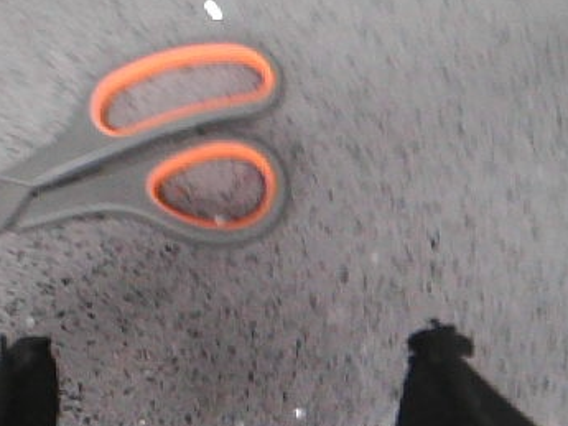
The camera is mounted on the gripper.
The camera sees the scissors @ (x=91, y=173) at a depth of 27.8 cm.
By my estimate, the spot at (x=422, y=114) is 29.9 cm from the camera.
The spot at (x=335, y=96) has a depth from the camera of 29.8 cm.
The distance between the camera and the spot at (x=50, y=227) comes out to 28.1 cm.
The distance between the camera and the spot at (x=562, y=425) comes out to 27.7 cm.
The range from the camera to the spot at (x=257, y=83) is 29.7 cm.
